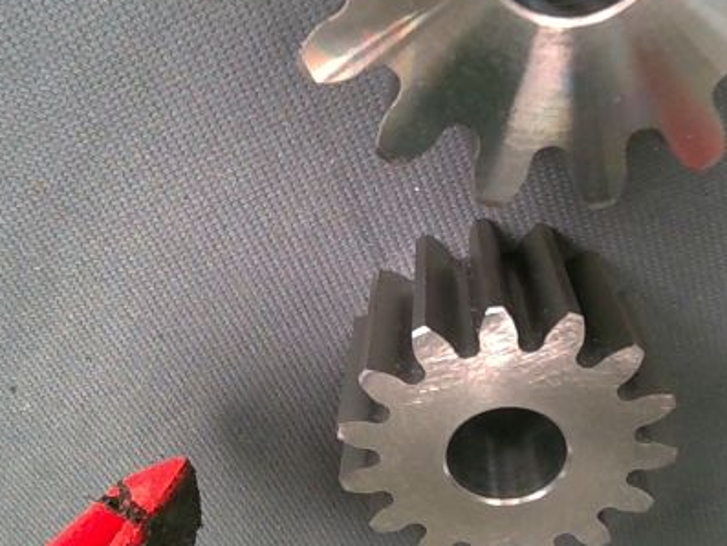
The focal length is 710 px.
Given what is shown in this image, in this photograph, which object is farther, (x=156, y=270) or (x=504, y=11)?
(x=156, y=270)

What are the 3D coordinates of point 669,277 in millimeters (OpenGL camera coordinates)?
(45, -1, -100)

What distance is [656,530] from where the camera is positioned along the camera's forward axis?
123mm

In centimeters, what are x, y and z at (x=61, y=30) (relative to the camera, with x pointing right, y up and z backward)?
(-3.7, 3.0, -9.1)

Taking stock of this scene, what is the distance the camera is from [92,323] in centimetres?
11.2

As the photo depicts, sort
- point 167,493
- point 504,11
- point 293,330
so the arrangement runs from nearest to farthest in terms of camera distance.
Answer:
point 504,11 → point 167,493 → point 293,330

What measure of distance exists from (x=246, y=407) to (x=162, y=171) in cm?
4.1

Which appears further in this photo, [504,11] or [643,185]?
[643,185]

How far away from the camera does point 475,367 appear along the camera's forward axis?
81 millimetres

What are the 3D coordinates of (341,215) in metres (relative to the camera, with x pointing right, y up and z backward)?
(-0.003, 0.008, -0.100)

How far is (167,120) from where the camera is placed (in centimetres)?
9.6

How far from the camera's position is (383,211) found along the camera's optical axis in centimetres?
10.0

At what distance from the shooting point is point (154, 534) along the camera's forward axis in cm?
8.6

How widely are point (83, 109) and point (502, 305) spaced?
0.197 feet

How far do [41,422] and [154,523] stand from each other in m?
0.046

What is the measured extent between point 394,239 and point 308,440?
0.131ft

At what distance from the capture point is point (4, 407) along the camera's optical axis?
0.120 m

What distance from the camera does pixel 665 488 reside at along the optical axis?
0.387 feet

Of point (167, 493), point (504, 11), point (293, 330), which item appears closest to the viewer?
point (504, 11)

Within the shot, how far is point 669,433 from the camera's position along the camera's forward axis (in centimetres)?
11.3

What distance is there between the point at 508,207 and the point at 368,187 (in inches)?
0.78

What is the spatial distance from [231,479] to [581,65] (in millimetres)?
94

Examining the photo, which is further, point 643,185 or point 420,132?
point 643,185
